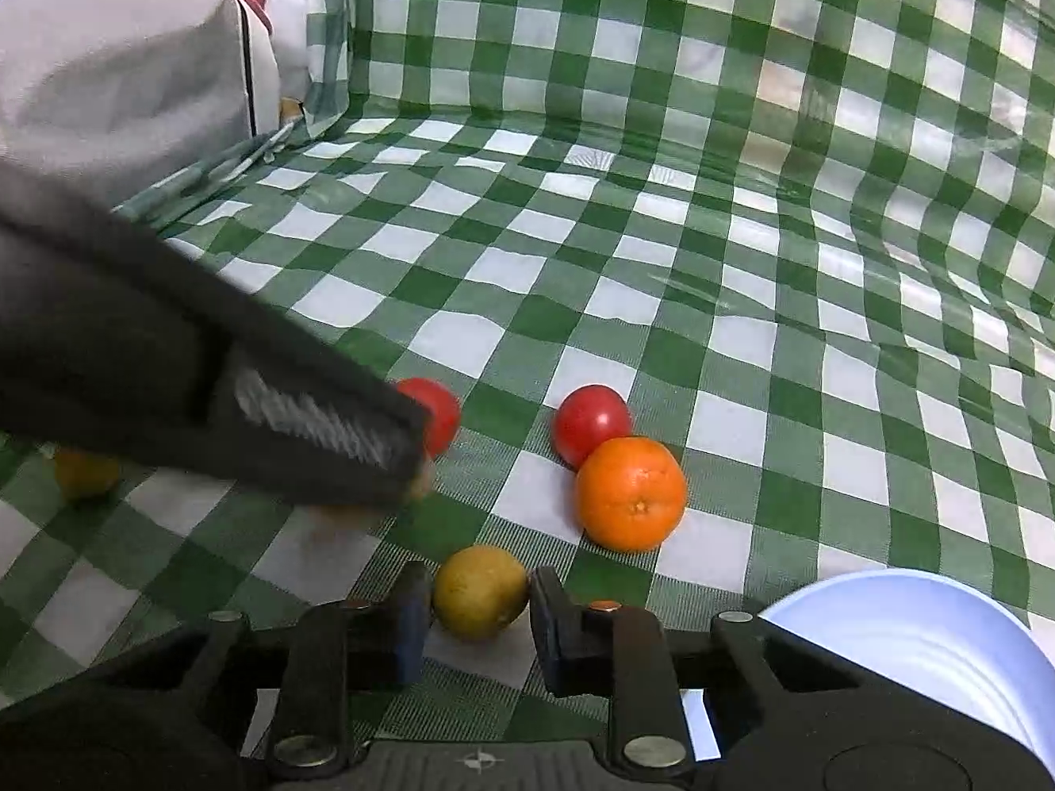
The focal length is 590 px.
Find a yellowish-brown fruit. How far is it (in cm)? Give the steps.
Position in the image: (479, 586)
Opposite edges: (443, 627), (513, 557)
Apparent size = sqrt((513 - 443)^2 + (627 - 557)^2) = 99 px
Physical size ≈ 2.4 cm
Depth = focal length * physical size / apparent size = 590 * 2.4 / 99 = 14.3 cm
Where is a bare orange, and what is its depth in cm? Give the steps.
Position in the image: (629, 489)
Opposite edges: (631, 437), (631, 551)
Apparent size = 551 - 437 = 114 px
Physical size ≈ 3.8 cm
Depth = focal length * physical size / apparent size = 590 * 3.8 / 114 = 19.7 cm
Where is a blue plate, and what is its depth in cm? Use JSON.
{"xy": [929, 633], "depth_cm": 15.6}
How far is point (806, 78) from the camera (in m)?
0.318
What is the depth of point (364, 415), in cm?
8.4
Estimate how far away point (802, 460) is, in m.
0.221
